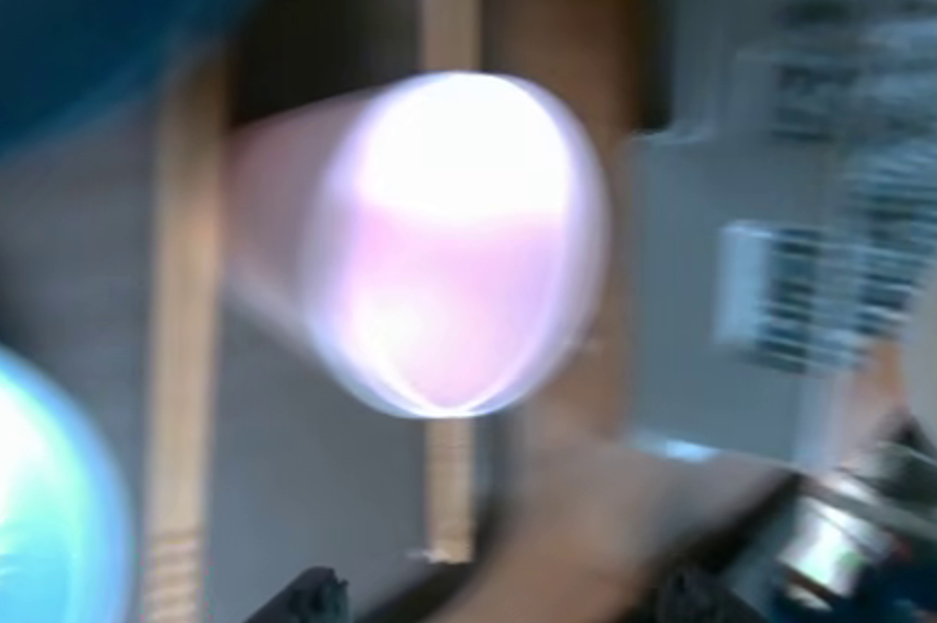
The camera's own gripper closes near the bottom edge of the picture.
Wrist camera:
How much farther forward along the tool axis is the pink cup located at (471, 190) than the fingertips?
Along where the gripper points, the separation between its tips and the pink cup located at (471, 190) is 3.7 in.
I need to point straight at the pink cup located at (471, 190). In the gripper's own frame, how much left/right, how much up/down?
The in-plane displacement from the gripper axis to the pink cup located at (471, 190) amounts to 0.2 in to the left and 1.3 in up.
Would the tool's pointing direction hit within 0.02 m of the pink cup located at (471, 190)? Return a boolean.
false
